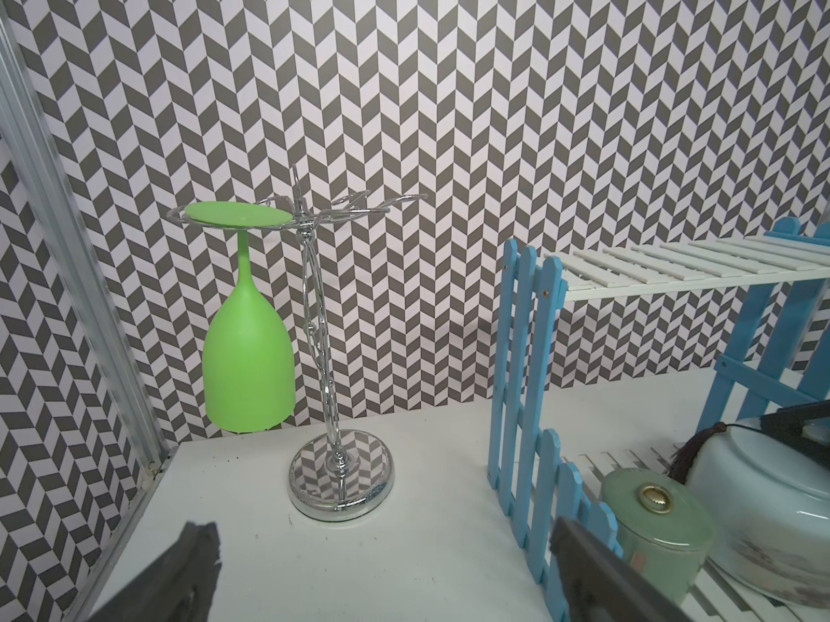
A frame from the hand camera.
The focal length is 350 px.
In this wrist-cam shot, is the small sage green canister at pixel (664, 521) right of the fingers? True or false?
true
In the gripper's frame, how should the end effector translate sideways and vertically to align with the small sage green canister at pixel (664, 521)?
right 24.9 cm / down 17.6 cm
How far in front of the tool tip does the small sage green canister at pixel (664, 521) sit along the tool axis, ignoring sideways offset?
13.3 cm
